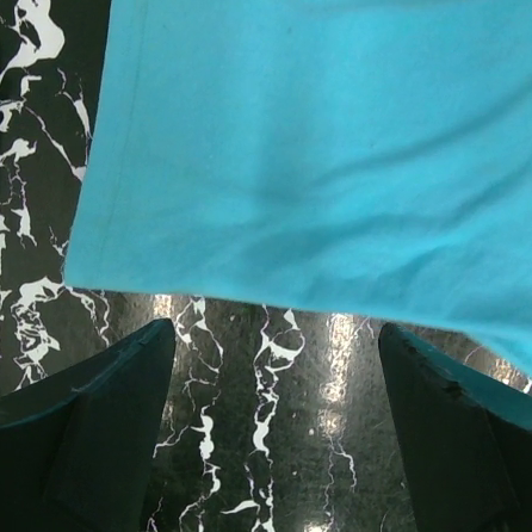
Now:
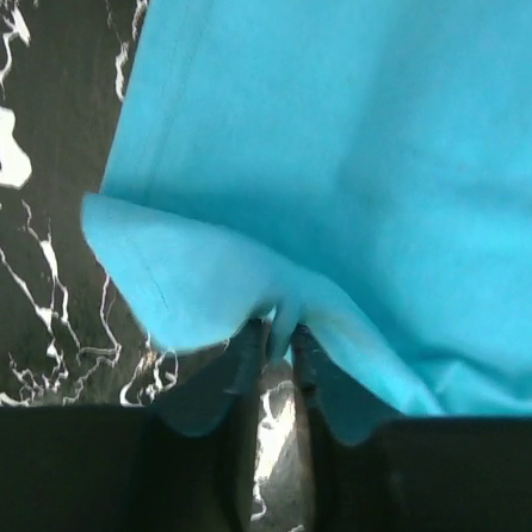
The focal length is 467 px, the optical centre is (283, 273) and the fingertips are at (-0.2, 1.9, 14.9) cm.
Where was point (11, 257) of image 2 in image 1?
[50, 123]
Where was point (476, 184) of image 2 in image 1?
out of view
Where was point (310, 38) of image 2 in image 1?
out of view
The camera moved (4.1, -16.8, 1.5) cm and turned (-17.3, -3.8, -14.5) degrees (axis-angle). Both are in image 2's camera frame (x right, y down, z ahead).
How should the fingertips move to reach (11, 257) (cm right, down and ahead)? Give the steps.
Same point in image 1: (50, 123)
Lens distortion: small
With the camera's turn undone = (50, 123) rotated by (17.3, 3.8, 14.5) degrees = (120, -109)
Shift in y = -109 - 257 = -366 px
Pixels from centre = -109 - 273 = -382 px
Depth = (focal length * move down - pixels from centre * move ahead) / shift = (467 * (-16.8) - (-382) * 1.5) / (-366) = (-7845.6 - (-573)) / (-366) = -7272.6 / (-366) = 19.9 cm
Right of the camera = (x - centre x) * depth / focal length = (11 - 283) * 19.9 / 467 = -11.6 cm
Down from the camera = (y - centre y) * depth / focal length = (257 - 273) * 19.9 / 467 = -0.7 cm
From the fingertips = (right, down, depth) - fingertips = (-11.6, -0.7, 19.9) - (-0.2, 1.9, 14.9) = (-11.4, -2.6, 5.0) cm
Between the fingers? no
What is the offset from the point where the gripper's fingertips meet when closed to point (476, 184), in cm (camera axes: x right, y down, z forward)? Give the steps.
Same point in image 1: out of view, so can't triangulate
Depth by eye ≈ 15.9 cm
Right of the camera = (x - centre x) * depth / focal length = (476 - 283) * 15.9 / 467 = 6.6 cm
Down from the camera = (y - centre y) * depth / focal length = (184 - 273) * 15.9 / 467 = -3.0 cm
From the fingertips = (right, down, depth) - fingertips = (6.6, -3.0, 15.9) - (-0.2, 1.9, 14.9) = (6.8, -4.9, 1.0) cm
Between the fingers? no
